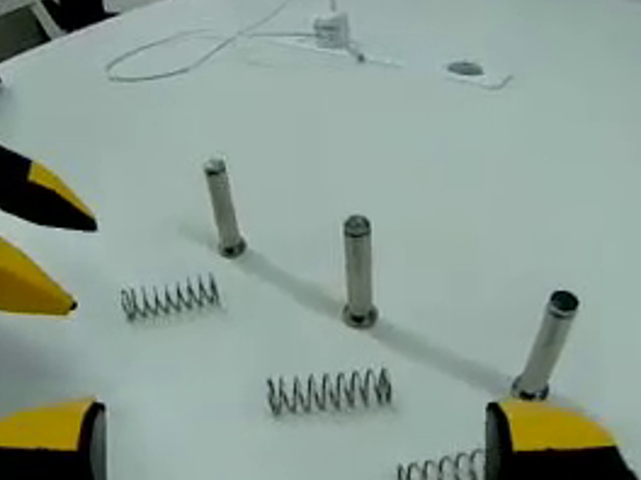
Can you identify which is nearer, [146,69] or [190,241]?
[190,241]

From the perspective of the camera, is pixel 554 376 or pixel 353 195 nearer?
pixel 554 376

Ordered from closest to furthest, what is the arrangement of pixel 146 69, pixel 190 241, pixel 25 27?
1. pixel 190 241
2. pixel 146 69
3. pixel 25 27

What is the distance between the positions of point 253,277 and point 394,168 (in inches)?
5.45

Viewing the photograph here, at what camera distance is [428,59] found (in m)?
0.53

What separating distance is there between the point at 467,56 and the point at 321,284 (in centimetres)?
38.1

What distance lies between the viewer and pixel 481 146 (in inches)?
14.65

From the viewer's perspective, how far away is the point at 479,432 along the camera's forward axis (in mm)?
194

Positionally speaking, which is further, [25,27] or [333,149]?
[25,27]

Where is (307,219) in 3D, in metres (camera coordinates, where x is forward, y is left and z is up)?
(0.317, 0.008, 0.013)

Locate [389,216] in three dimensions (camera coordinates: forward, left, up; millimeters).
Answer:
(313, -43, 14)

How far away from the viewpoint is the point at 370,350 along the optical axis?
0.23 m

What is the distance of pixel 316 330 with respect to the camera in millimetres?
246

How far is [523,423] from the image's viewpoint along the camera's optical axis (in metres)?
0.08

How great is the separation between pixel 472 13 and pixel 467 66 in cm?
24.7

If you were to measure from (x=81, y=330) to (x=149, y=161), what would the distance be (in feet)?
0.59

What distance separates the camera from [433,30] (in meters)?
0.62

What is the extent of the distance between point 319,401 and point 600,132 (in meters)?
0.33

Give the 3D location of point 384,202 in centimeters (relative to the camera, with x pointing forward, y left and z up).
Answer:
(32.6, -4.1, 2.4)

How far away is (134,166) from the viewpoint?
0.39 meters

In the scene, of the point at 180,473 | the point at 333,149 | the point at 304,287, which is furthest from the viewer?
the point at 333,149

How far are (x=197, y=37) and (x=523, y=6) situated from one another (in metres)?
0.52

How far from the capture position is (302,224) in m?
0.31
